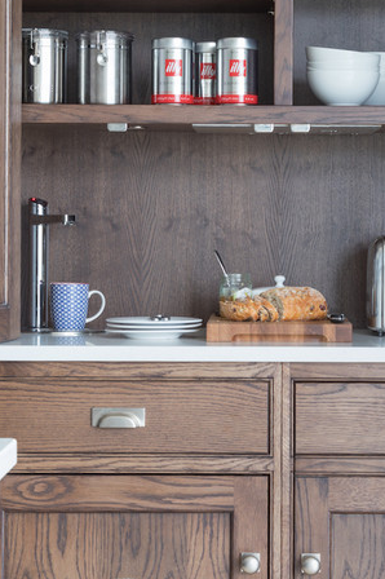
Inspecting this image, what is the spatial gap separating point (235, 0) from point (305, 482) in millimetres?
1061

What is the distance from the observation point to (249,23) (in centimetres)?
281

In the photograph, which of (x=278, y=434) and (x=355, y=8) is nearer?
(x=278, y=434)

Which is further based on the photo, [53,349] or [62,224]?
[62,224]

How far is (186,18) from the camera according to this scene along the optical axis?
9.23 ft

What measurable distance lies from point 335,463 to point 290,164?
794mm

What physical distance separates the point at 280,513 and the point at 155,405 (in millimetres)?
329

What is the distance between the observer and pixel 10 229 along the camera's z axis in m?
2.45

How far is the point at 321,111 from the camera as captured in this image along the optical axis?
2.45m

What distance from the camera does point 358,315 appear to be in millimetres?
2826

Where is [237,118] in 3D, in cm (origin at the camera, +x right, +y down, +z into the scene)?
(9, -36, 245)

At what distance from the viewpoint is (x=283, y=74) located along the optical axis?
8.06 ft

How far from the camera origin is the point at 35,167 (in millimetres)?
2850

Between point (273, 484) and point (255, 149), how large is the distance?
85 centimetres

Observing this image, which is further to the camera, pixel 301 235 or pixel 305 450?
pixel 301 235

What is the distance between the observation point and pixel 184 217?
112 inches

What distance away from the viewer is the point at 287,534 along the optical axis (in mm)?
2363

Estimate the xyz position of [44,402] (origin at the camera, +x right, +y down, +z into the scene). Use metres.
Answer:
(-0.29, 0.22, 2.39)

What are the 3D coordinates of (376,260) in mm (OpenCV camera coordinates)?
(402, -63, 2560)

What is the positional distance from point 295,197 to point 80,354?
74cm

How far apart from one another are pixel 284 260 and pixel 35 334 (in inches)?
24.2
